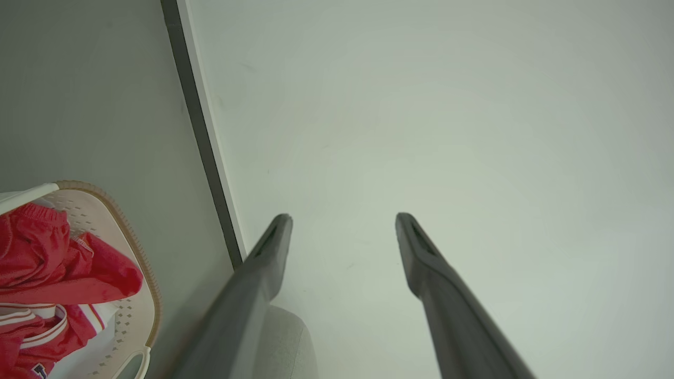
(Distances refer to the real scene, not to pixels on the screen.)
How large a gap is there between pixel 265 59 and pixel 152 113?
29.4 centimetres

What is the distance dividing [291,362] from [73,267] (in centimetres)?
47.9

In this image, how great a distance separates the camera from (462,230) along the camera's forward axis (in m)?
0.797

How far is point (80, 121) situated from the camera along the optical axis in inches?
16.83

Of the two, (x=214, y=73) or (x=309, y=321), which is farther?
(x=309, y=321)

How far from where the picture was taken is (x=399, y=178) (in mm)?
738

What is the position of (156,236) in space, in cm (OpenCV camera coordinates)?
(-43.1, 8.4, 59.8)

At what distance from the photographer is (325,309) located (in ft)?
3.319

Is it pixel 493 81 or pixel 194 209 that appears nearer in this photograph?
pixel 493 81

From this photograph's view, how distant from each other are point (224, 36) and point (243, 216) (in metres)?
0.513

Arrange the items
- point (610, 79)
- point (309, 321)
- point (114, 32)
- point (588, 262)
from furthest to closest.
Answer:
point (309, 321)
point (588, 262)
point (610, 79)
point (114, 32)

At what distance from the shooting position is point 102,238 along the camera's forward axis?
14.42 inches

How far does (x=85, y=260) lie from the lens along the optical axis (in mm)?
343

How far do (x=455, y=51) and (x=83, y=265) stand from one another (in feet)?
2.617

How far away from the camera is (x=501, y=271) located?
0.850m

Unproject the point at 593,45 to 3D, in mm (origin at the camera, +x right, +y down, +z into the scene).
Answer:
(579, -354, 546)

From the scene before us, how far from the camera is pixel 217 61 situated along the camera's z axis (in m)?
0.639

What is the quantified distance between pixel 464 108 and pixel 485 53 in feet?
0.413

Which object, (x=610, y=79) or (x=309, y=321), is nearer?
(x=610, y=79)

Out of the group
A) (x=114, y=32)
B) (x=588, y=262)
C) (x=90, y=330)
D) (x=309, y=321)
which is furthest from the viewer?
(x=309, y=321)

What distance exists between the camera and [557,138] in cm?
64.8

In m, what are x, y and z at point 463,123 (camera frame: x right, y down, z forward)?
(0.322, -0.198, 0.656)

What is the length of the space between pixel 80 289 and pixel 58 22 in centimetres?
42.8
